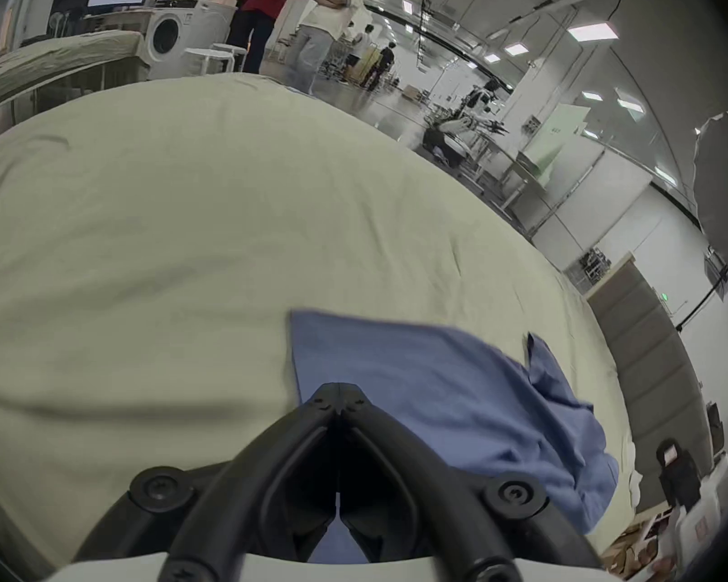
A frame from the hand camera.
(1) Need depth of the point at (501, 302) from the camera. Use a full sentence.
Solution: Measured from the camera, the point at (501, 302) is 425 mm away.
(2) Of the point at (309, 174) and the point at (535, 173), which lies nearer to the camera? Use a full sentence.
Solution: In this photo, of the point at (309, 174) and the point at (535, 173), the one closer to the camera is the point at (309, 174).
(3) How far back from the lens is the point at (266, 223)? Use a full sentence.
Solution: From the lens, the point at (266, 223) is about 255 mm away.
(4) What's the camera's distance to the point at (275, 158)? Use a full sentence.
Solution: Measured from the camera, the point at (275, 158) is 350 mm away.
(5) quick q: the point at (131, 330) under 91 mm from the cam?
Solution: no
